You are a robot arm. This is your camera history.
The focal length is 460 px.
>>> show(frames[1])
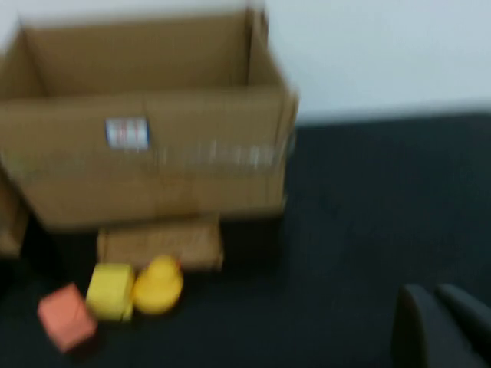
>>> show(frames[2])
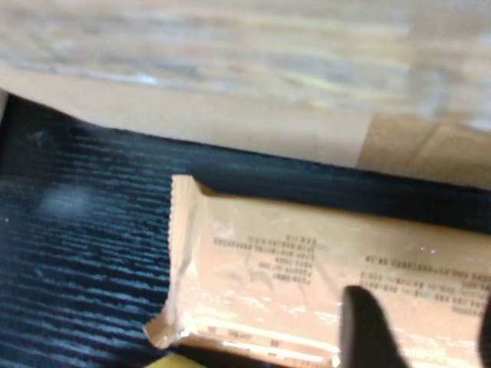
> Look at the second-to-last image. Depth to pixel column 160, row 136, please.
Roughly 17.2 inches.
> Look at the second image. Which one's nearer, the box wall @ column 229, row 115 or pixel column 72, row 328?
the box wall @ column 229, row 115
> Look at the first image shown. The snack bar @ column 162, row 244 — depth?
20.2 inches from the camera.
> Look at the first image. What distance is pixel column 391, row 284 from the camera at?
19.4 inches.
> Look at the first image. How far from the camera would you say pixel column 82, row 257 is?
Roughly 20.4 inches from the viewpoint.
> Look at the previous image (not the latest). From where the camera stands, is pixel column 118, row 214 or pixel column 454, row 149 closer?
Pixel column 118, row 214 is closer to the camera.
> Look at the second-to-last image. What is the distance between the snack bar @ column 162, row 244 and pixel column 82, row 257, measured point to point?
About 3.5 inches.
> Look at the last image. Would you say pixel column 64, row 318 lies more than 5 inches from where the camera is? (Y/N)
Y
